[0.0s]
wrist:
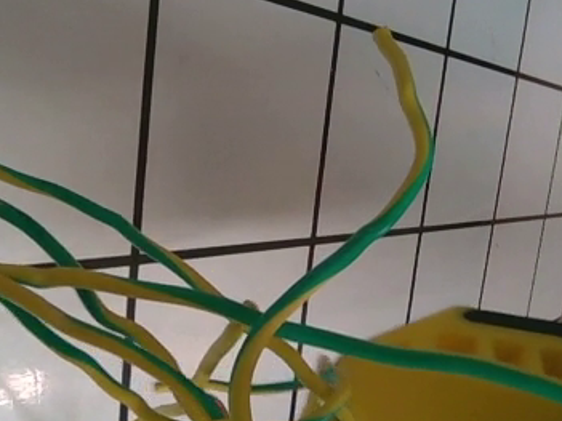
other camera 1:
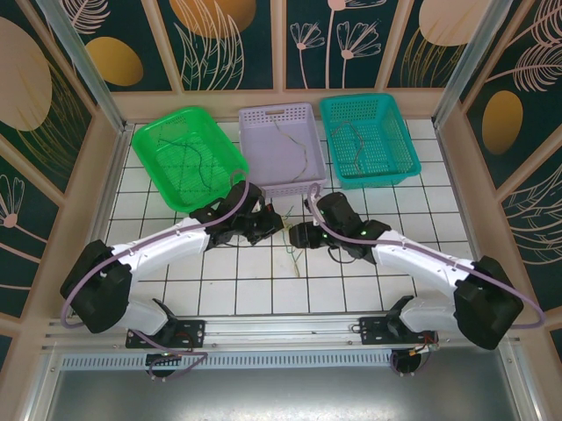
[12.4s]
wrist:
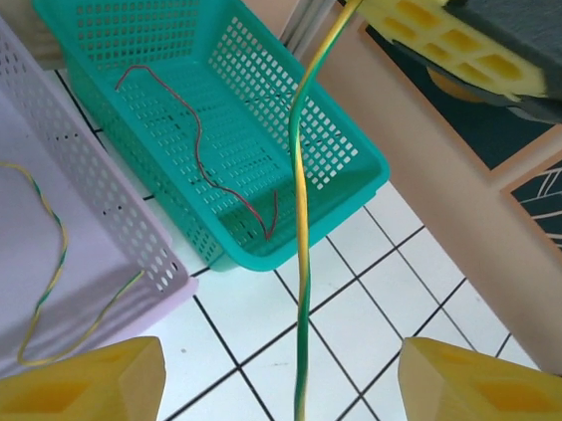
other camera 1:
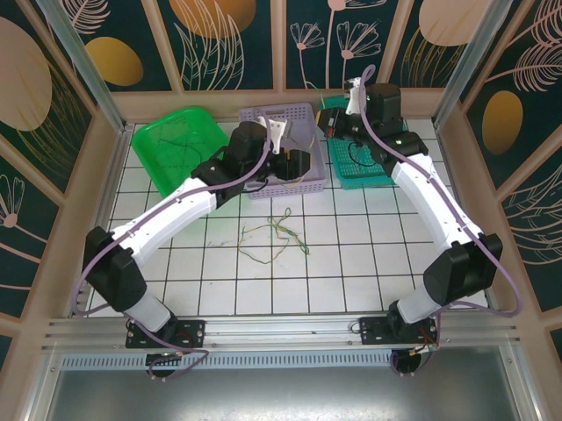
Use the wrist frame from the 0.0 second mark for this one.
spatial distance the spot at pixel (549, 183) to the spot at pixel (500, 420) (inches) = 16.0
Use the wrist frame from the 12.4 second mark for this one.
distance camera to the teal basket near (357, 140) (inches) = 19.2
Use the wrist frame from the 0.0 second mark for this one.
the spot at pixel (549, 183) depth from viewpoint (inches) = 20.3
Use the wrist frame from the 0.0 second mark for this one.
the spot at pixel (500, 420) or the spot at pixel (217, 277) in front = spot at pixel (500, 420)
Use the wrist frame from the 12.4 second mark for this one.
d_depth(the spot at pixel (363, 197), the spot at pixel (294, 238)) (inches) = 2.9
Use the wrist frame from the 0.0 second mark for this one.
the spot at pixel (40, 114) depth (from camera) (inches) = 7.3
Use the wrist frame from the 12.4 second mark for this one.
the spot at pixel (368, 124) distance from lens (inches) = 27.9
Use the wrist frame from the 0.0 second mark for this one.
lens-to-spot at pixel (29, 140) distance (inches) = 7.2
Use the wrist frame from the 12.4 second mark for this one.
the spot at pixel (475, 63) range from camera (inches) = 3.8
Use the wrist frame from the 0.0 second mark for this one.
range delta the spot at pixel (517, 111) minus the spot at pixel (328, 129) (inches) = 6.0
